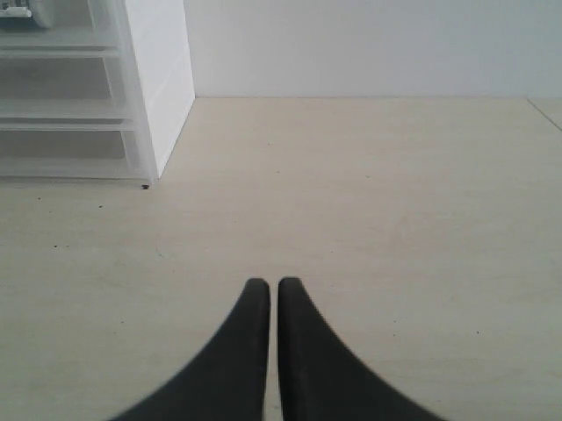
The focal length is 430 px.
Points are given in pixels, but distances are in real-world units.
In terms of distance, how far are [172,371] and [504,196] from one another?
14.30 inches

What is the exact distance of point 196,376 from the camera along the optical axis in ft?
0.231

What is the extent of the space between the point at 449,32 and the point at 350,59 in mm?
136

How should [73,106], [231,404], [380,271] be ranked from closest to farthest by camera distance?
[231,404] → [380,271] → [73,106]

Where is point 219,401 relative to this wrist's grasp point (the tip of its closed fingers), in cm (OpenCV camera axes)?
(-0.8, -0.2, -5.7)

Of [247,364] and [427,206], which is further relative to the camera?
[427,206]

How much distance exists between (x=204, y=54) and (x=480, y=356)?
51.8cm

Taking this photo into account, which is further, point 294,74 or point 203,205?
point 294,74

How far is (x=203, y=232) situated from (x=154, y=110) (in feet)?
0.488

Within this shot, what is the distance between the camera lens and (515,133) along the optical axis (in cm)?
56.6

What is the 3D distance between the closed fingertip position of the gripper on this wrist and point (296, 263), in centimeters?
25.6

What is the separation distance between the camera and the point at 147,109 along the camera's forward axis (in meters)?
0.440

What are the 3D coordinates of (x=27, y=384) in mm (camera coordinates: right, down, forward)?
(-165, 126, 286)

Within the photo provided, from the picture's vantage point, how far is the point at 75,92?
1.409ft

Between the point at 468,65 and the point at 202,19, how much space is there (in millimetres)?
384

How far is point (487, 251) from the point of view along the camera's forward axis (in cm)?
38.6

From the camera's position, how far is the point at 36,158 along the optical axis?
47.2 centimetres

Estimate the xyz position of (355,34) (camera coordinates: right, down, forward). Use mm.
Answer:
(106, -221, 607)

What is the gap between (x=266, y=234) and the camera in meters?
0.406

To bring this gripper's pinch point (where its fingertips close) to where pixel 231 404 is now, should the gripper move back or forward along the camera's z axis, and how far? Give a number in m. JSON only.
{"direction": "back", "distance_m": 0.058}

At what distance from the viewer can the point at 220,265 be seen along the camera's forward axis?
374 mm

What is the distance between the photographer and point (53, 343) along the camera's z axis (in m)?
0.312

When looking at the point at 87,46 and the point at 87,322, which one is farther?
the point at 87,46

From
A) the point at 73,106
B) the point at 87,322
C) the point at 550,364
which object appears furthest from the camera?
the point at 73,106

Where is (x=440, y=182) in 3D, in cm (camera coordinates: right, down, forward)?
(17.5, -1.1, 47.4)

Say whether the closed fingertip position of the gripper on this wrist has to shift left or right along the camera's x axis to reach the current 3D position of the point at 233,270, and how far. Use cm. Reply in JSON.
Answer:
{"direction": "left", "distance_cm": 3.9}

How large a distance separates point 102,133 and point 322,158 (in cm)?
24.6
